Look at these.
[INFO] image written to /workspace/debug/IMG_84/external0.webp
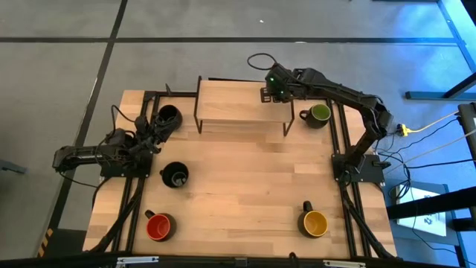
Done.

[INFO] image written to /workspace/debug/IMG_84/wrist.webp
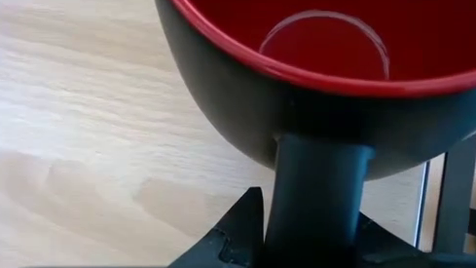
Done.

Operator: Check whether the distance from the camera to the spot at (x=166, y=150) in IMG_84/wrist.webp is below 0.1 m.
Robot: nope
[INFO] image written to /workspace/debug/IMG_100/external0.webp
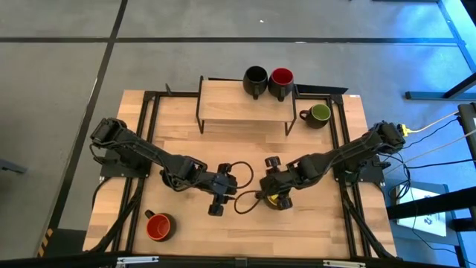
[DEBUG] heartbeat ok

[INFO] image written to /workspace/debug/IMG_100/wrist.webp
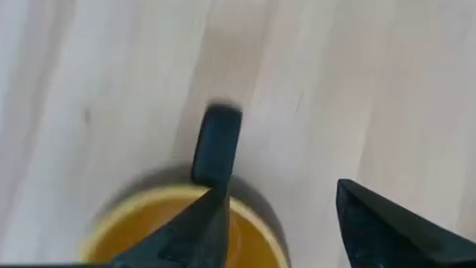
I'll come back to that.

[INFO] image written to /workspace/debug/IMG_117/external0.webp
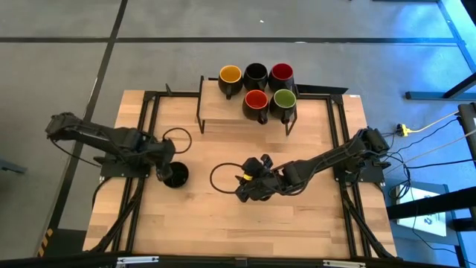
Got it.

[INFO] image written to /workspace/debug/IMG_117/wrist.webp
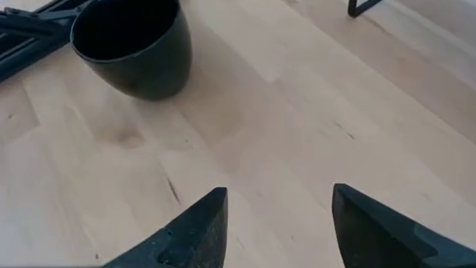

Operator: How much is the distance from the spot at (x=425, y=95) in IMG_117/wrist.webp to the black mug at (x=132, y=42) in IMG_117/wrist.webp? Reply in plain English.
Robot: I get 0.314 m.
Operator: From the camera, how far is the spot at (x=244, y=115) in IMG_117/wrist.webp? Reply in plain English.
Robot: About 0.329 m.
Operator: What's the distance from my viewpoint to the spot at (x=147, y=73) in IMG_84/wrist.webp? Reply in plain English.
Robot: The spot at (x=147, y=73) in IMG_84/wrist.webp sits about 0.336 m away.
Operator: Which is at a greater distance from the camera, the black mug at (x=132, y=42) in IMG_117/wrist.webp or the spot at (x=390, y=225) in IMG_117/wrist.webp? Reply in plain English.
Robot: The black mug at (x=132, y=42) in IMG_117/wrist.webp is farther.
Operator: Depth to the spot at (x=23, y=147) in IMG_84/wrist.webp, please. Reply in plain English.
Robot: It's 0.346 m away.
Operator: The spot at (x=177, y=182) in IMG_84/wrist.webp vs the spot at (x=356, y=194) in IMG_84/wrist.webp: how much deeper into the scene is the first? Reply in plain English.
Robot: Roughly 0.243 m.
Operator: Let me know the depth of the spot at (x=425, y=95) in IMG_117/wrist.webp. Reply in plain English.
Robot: It's about 0.300 m away.
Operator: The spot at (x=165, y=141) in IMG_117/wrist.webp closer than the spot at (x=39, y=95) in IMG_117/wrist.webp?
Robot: yep
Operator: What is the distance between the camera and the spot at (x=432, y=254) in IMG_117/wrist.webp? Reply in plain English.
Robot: The depth is 0.059 m.
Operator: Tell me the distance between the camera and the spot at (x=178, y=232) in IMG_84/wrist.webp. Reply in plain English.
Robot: Approximately 0.309 m.
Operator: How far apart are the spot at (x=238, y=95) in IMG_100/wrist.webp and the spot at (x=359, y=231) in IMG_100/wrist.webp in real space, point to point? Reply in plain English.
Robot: 0.167 m
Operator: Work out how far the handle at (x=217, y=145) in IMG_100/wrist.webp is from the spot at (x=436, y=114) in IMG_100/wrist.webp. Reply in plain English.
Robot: Roughly 0.180 m.
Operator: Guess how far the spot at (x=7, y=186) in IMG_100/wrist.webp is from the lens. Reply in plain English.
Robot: Close to 0.217 m.
